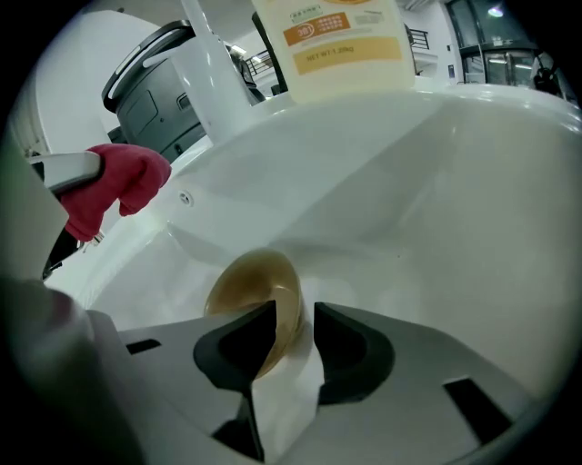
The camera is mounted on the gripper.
Which is at a greater distance from the camera, the surface at (290, 234) or the surface at (365, 133)? Format: JSON Answer: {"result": "surface at (290, 234)"}
